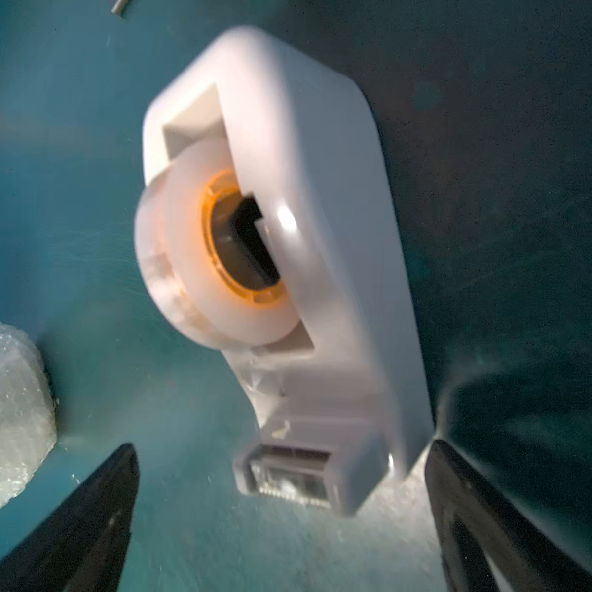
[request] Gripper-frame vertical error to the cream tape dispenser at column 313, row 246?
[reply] 0.062 m up.
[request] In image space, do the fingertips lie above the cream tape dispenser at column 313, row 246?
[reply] No.
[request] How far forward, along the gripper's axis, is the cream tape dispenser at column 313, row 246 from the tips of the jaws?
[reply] Roughly 0.005 m.
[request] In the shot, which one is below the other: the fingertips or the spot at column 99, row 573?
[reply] The spot at column 99, row 573.
